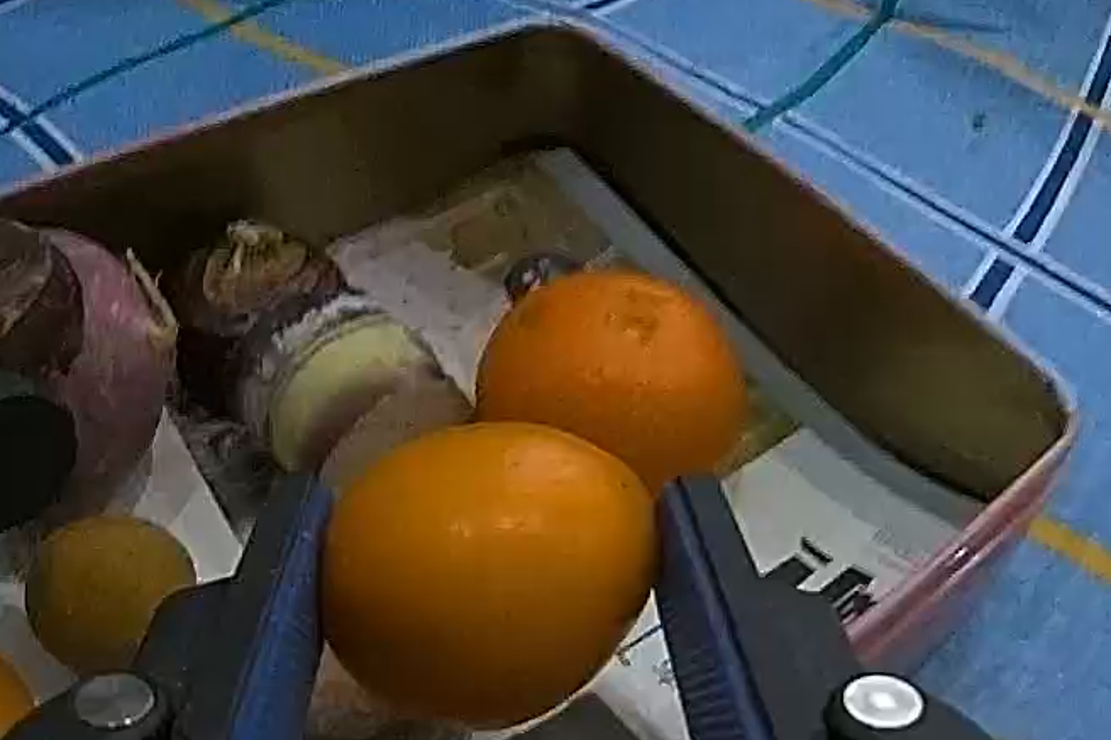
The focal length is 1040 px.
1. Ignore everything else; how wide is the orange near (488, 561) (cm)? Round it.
4 cm
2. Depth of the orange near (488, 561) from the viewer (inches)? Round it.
4 in
